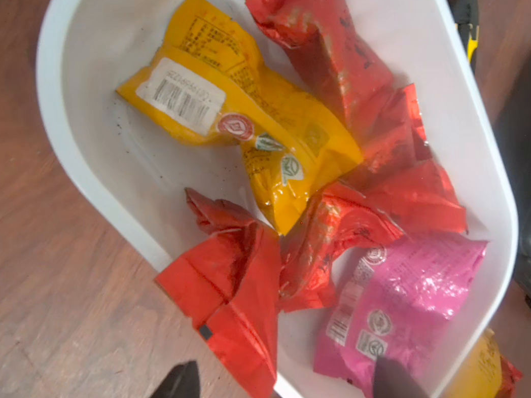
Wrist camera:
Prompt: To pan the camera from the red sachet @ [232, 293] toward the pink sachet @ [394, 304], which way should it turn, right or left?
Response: right

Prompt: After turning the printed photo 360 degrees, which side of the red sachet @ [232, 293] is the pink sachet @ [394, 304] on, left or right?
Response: right

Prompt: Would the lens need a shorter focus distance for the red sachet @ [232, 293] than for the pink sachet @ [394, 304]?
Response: yes

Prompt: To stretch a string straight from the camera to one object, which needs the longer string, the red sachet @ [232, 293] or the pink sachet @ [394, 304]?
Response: the pink sachet

